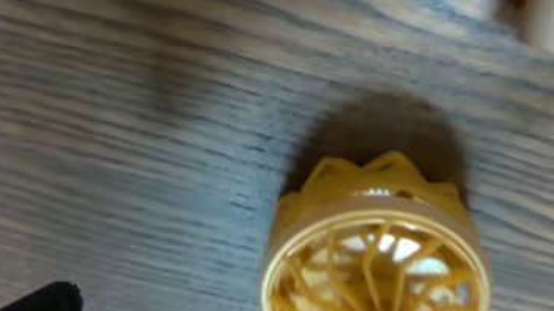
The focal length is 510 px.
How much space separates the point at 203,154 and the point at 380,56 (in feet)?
0.16

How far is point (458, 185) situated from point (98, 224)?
0.313 feet

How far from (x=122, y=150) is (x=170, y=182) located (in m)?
0.01

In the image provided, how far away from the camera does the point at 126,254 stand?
0.481 ft

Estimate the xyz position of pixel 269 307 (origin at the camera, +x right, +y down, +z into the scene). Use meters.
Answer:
(-0.001, 0.033, 0.113)

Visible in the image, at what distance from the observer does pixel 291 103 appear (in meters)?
0.12

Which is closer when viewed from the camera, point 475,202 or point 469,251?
point 469,251

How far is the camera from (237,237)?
0.454 ft

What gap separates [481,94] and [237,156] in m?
0.06

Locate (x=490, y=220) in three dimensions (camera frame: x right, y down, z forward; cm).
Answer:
(5.5, 1.7, 12.6)

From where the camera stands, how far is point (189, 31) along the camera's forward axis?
0.368 ft

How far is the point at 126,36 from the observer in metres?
0.12

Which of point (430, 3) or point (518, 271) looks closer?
point (430, 3)

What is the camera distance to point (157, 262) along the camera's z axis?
146 mm

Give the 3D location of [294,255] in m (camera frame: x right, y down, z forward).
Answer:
(0.004, 0.021, 0.107)

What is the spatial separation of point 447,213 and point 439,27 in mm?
40

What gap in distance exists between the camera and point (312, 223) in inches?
4.10

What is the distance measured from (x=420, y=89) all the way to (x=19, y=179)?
4.12 inches

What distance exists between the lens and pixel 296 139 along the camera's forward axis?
12.2 cm

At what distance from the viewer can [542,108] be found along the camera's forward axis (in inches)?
4.31

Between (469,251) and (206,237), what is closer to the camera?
(469,251)
